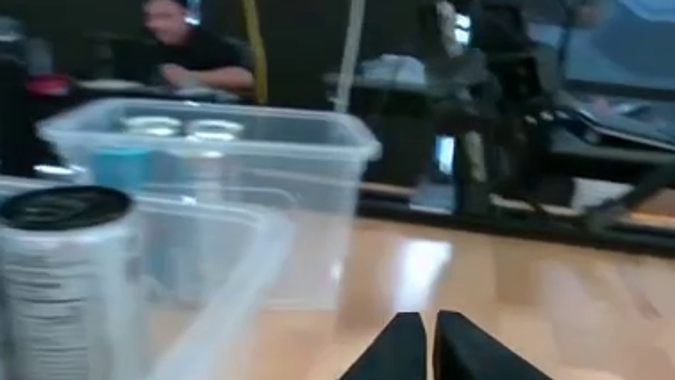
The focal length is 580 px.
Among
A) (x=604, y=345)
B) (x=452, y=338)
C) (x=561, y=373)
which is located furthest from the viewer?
(x=604, y=345)

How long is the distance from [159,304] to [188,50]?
2.70 metres

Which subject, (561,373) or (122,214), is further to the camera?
(561,373)

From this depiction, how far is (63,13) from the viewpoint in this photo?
3.04 meters

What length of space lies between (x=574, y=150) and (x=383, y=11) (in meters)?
2.07

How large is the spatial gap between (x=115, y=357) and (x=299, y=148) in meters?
0.24

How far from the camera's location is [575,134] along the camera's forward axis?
25.96 inches

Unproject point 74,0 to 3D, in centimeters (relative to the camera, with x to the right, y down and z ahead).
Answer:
(-132.0, -94.5, 302.8)

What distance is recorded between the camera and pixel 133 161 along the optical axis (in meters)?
0.46

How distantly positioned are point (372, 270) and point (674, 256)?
0.40 meters

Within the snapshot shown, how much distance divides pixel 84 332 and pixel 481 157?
424mm

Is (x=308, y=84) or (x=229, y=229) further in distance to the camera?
(x=308, y=84)

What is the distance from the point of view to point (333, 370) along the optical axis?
0.43 metres

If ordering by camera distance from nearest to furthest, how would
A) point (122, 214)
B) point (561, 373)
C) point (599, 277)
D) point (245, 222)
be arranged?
point (122, 214) → point (245, 222) → point (561, 373) → point (599, 277)

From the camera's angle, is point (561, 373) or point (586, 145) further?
point (586, 145)

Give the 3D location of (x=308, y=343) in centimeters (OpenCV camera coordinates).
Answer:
(-2.4, 12.5, 46.4)

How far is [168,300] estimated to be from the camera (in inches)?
11.56

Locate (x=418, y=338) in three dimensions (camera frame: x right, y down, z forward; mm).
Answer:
(13, 24, 90)

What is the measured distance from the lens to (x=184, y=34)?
9.246ft

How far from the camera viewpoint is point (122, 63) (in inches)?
92.35

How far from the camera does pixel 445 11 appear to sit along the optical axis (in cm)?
57.2

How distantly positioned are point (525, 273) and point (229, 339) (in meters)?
0.50

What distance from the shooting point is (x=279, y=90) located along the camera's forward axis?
3051 mm
